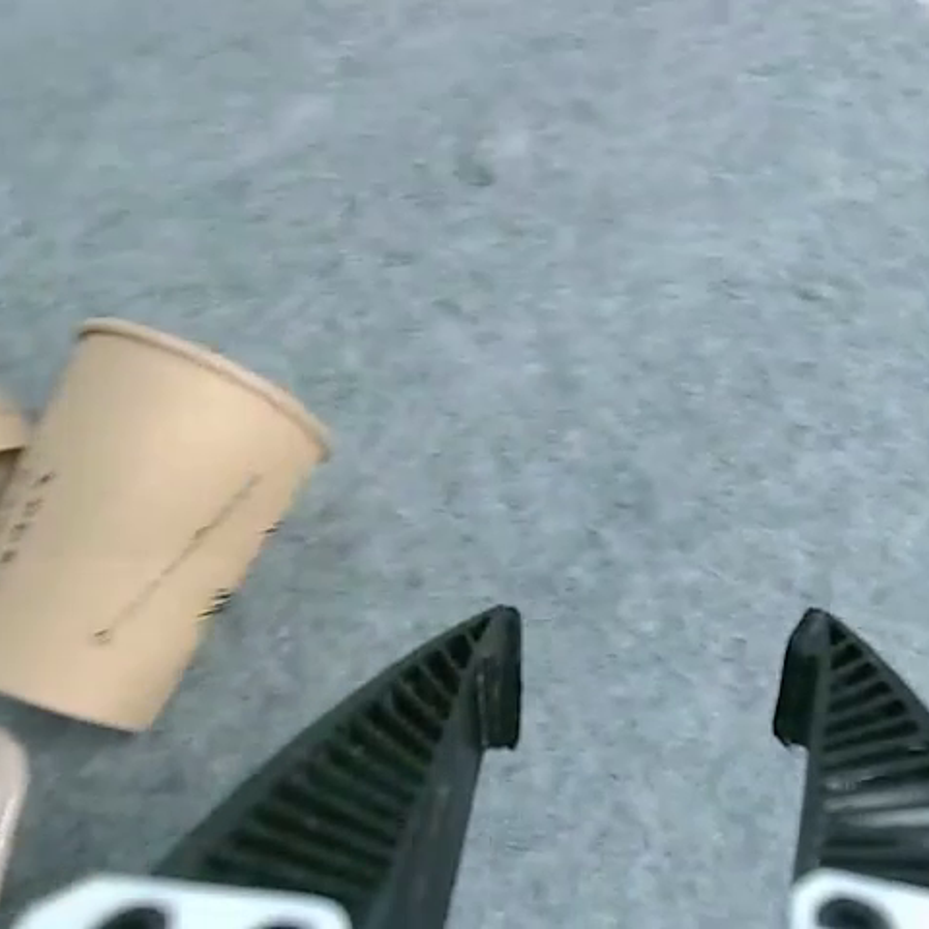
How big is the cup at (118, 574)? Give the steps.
Real size ~ 8.7 cm
Endpoints: (56, 711), (219, 356)
Apparent size = sqrt((219 - 56)**2 + (711 - 356)**2) = 391 px
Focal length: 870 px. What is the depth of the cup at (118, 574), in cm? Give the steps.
Distance = focal length * real size / apparent size = 870 * 8.7 / 391 = 19.4 cm
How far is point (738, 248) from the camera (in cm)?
31.9
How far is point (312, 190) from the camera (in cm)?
32.1
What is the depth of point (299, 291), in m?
0.302
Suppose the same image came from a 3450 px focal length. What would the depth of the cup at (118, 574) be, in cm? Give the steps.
Distance = focal length * real size / apparent size = 3450 * 8.7 / 391 = 76.8 cm
